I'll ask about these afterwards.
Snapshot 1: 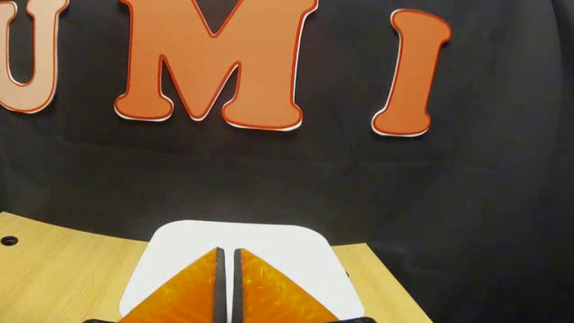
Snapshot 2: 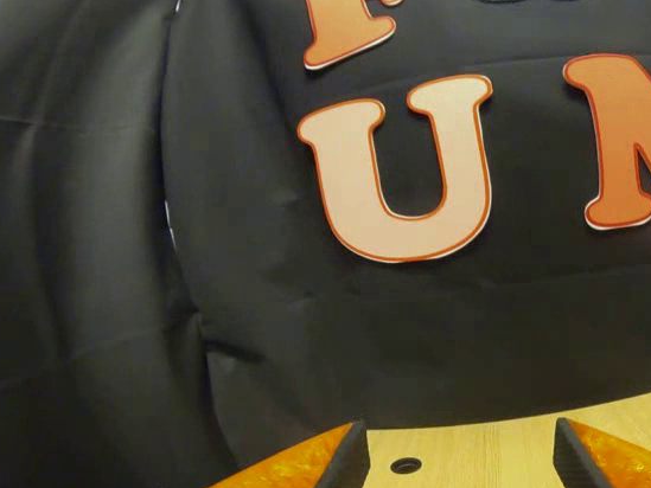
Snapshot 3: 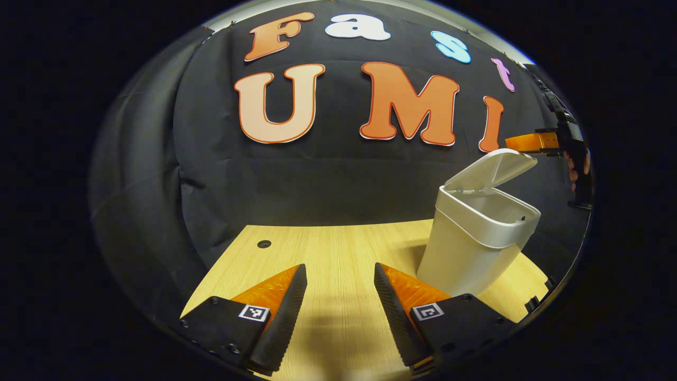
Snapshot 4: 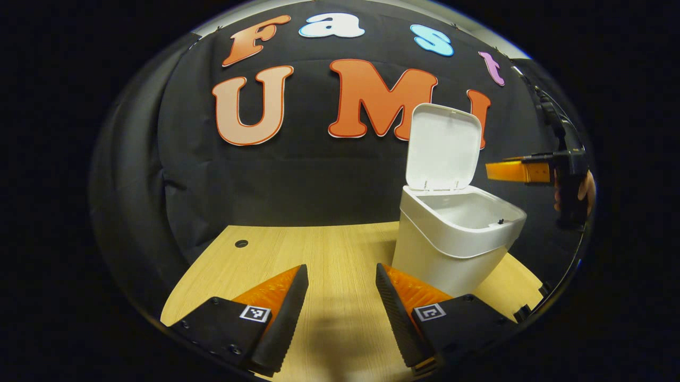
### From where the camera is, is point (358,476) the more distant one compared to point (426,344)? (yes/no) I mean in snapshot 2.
no

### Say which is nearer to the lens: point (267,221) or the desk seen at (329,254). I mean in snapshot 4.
desk seen at (329,254)

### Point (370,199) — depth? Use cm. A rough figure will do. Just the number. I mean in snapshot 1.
67

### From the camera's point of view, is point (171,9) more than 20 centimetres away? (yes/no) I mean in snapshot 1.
yes

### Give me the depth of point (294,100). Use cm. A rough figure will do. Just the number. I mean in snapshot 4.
41

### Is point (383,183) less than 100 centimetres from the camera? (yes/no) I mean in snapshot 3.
yes

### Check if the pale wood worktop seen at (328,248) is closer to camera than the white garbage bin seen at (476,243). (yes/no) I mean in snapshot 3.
no

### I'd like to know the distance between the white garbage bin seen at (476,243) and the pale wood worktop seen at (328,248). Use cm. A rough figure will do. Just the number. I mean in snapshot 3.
44

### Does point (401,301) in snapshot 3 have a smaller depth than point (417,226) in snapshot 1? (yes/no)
yes

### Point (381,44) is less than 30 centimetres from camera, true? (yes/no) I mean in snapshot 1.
no

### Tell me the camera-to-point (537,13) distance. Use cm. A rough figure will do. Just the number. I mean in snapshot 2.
44

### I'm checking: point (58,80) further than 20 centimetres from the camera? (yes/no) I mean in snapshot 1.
yes

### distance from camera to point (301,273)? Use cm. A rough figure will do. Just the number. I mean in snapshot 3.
13

